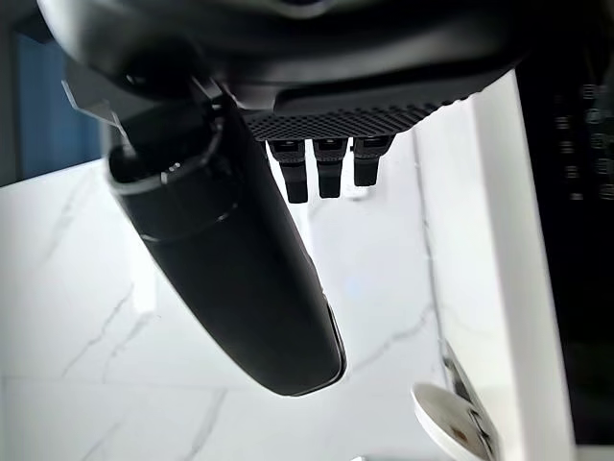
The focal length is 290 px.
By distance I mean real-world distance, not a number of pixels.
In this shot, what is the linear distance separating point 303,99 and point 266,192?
0.022m

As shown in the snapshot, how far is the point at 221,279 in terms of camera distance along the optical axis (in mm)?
62

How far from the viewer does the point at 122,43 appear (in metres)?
0.045

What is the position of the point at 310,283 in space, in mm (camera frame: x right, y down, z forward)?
(1, 11, 74)

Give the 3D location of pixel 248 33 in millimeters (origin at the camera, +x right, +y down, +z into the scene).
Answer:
(-9, -32, 46)

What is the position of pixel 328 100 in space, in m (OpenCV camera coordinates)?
(0.005, -0.030, 0.063)

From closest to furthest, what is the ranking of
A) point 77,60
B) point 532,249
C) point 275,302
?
point 77,60 → point 275,302 → point 532,249

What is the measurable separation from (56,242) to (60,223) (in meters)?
0.078

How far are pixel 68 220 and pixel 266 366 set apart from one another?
1.333 m

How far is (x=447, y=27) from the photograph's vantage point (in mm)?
48

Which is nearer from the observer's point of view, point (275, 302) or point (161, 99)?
point (161, 99)

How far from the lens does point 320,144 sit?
131mm

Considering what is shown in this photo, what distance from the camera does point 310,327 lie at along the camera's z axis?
0.253 ft

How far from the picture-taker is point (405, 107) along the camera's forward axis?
0.066 m

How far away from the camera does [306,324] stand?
0.076 m

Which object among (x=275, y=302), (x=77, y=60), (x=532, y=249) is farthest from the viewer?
(x=532, y=249)

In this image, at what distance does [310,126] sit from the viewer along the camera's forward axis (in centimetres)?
8.2

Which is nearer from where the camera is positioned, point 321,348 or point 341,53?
point 341,53

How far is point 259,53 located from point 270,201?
27 mm

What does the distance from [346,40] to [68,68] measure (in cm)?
4.7

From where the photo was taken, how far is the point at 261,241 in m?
0.062

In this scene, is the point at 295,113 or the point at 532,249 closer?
the point at 295,113

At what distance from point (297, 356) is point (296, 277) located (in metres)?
0.026
